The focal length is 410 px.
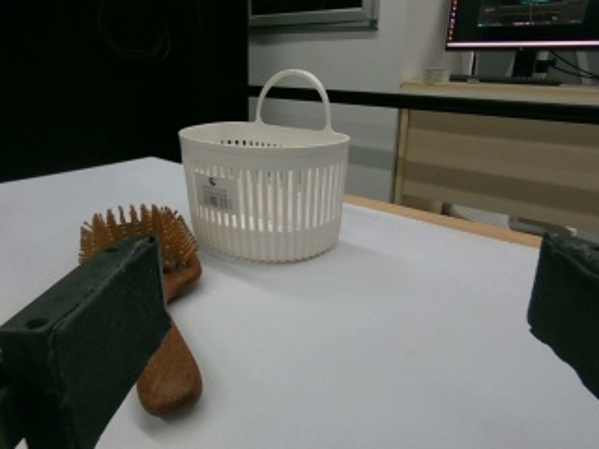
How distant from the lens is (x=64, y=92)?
1.080 m

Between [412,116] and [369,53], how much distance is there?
10.93 inches

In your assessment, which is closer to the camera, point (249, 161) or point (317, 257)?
point (249, 161)

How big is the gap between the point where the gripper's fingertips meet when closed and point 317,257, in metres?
0.256

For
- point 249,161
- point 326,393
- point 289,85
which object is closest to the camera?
point 326,393

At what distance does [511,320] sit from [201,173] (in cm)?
26.3

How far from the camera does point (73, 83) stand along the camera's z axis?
1.094 meters

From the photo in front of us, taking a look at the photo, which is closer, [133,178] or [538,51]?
[133,178]

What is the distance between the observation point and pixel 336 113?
5.324 ft

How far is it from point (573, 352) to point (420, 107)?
3.834 ft

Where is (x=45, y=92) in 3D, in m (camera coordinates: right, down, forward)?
(-0.641, -0.334, 1.040)

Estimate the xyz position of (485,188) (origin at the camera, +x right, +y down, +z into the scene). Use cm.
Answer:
(65.1, -12.8, 139.7)

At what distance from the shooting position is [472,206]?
1446 mm

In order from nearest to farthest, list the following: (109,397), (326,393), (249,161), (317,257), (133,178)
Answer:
(109,397)
(326,393)
(249,161)
(317,257)
(133,178)

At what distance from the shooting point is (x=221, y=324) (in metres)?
0.269

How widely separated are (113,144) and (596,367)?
1323mm

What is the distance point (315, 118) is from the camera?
1.685 metres

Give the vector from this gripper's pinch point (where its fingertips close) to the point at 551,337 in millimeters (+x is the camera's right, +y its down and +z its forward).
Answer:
(42, 16, -27)

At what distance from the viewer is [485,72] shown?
2.041 metres

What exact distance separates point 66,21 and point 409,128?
3.644 feet

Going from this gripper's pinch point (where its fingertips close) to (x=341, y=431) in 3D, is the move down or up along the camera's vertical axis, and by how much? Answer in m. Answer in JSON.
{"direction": "down", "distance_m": 0.089}

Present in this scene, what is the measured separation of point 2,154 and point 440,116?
4.243 ft

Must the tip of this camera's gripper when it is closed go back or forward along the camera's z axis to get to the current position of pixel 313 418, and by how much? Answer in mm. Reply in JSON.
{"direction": "forward", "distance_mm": 85}

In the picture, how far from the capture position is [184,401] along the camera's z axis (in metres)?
0.190

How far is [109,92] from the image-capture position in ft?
3.885

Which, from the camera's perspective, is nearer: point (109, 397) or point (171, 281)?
point (109, 397)

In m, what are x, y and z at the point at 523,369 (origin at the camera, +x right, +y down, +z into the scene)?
(0.130, 0.084, 0.231)
